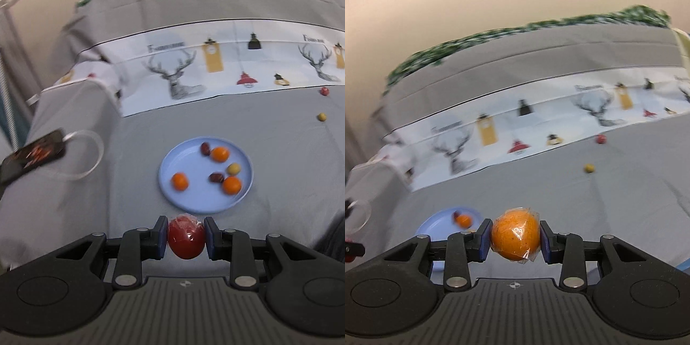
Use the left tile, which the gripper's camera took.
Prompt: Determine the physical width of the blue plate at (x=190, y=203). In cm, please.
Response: 20 cm

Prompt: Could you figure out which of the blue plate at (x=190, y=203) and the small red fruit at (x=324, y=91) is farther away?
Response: The small red fruit

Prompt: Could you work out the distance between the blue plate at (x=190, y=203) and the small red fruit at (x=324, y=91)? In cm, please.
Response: 62 cm

